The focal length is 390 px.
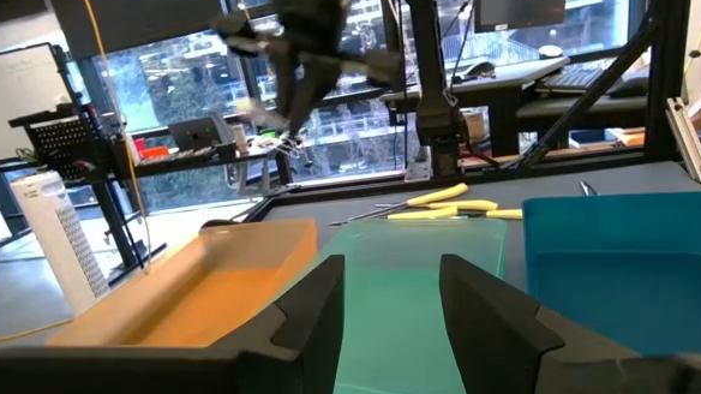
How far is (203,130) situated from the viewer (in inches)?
89.17

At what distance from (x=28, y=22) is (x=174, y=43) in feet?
4.31

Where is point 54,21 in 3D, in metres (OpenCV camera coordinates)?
(-2.499, -1.485, 3.298)

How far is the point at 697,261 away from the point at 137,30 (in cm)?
374.4

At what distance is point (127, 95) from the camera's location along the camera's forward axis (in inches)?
133.15

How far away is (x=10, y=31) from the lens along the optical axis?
3363mm

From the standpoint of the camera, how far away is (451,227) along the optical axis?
0.43 m

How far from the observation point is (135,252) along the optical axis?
2.94 meters

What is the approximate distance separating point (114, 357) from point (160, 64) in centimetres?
377.2

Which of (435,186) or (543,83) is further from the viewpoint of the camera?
(543,83)

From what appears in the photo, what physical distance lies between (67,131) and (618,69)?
224.6cm

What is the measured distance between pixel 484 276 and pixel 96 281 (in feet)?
7.32

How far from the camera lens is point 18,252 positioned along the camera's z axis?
3875mm

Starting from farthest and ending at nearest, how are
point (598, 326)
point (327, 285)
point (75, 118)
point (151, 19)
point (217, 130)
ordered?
point (151, 19), point (217, 130), point (75, 118), point (598, 326), point (327, 285)

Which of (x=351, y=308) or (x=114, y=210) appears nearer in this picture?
(x=351, y=308)

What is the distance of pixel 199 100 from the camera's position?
3335 millimetres

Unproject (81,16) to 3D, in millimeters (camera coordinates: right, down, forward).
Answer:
(-2180, -1461, 3156)

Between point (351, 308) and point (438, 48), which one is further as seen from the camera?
point (438, 48)

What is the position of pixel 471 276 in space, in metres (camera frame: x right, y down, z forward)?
(0.028, 0.018, 0.089)

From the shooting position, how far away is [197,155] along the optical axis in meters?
2.18

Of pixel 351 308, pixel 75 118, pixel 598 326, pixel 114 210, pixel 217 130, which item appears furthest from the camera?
pixel 114 210

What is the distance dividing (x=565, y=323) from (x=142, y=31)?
12.446 feet

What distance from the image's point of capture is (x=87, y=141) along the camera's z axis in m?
1.95
